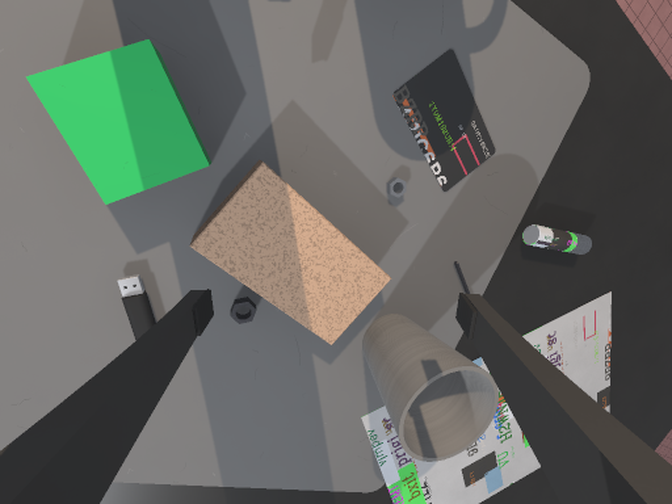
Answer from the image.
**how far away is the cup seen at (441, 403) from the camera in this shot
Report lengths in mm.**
259 millimetres

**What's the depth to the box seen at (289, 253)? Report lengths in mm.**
221 millimetres

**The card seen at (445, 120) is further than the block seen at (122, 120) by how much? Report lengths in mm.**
81 millimetres

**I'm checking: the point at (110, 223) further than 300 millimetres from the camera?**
no

